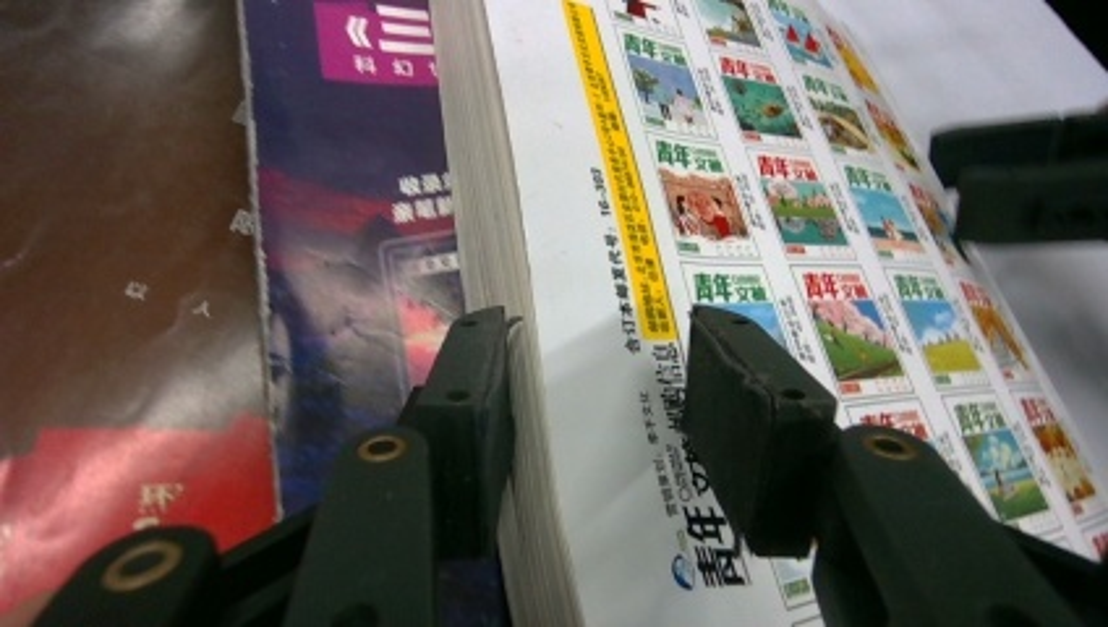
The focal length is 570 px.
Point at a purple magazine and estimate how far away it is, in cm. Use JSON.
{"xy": [351, 176], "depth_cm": 12.2}
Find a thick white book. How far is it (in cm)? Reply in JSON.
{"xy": [691, 168], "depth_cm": 13.5}
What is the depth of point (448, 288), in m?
0.117
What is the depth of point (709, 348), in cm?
8.6
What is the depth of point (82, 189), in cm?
11.8
